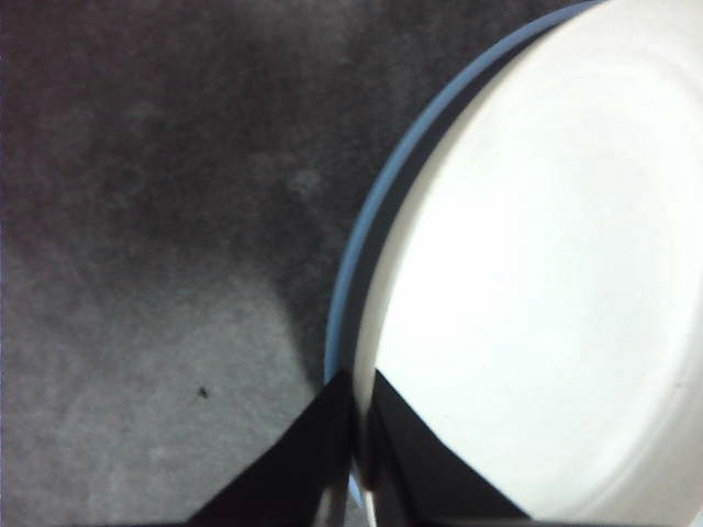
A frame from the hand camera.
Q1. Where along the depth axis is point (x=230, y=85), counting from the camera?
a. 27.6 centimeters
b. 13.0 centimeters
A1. b

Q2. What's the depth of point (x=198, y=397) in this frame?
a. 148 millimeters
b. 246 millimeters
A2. a

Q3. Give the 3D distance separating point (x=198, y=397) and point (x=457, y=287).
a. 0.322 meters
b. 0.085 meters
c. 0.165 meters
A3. b

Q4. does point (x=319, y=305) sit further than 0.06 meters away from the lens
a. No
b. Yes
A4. b

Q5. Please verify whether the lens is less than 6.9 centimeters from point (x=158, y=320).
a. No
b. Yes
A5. a

